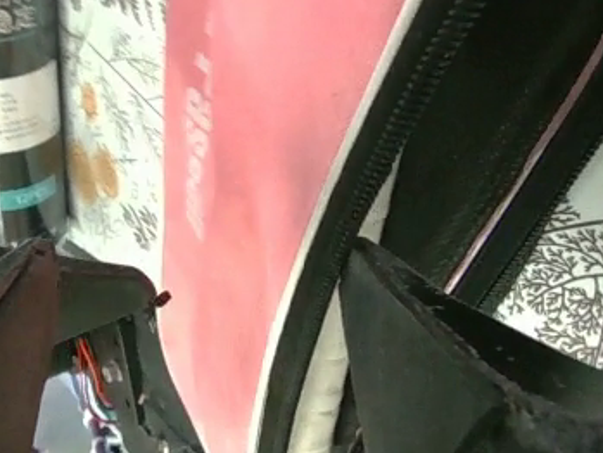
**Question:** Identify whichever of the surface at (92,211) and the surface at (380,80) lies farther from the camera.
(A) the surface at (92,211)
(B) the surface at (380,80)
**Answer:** A

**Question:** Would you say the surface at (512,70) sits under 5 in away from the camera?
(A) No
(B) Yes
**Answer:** A

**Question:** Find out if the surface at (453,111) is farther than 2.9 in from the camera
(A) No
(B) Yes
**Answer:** B

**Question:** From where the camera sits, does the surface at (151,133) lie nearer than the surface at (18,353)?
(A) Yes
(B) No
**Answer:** B

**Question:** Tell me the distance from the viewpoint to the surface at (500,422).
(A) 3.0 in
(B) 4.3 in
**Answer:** A

